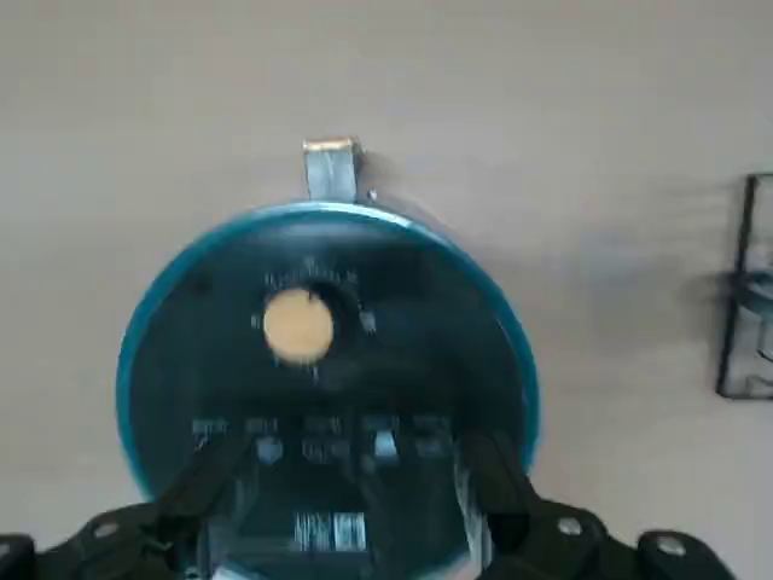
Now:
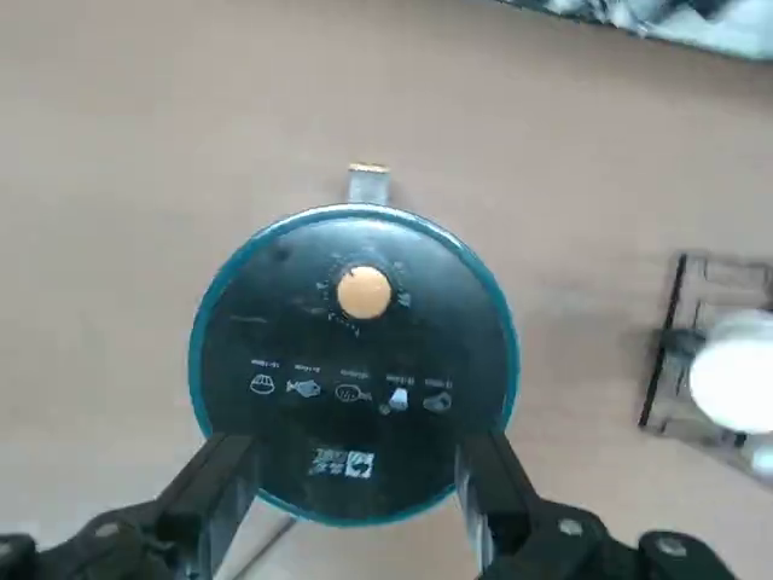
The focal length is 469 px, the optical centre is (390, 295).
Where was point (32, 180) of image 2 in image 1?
out of view
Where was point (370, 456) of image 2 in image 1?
[359, 515]
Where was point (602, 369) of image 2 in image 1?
[661, 332]
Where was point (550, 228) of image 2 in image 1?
[574, 175]
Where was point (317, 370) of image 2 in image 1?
[274, 423]
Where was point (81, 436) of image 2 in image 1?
[100, 480]
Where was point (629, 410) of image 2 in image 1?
[704, 376]
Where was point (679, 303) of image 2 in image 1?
[752, 239]
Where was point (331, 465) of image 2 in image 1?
[315, 532]
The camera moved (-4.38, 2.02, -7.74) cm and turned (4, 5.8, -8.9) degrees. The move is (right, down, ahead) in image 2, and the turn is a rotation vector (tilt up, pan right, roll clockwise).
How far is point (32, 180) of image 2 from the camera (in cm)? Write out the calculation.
In image 1: out of view, so can't triangulate
Estimated depth ≈ 52.4 cm
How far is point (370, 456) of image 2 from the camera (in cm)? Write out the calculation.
In image 1: (359, 515)
Lens distortion: small
With the camera's turn undone = (359, 515) rotated by (-4, -5.8, 8.9) degrees = (271, 548)
Disparity in x = 271 - 370 = -99 px
Pixels from centre = 271 - 390 = -119 px
Depth = (focal length × move right - pixels from centre × move ahead) / disparity = (469 × (-4.38) - (-119) × (-7.74)) / (-99) = (-2054.22 - 921.06) / (-99) = -2975.28 / (-99) = 30.1 cm
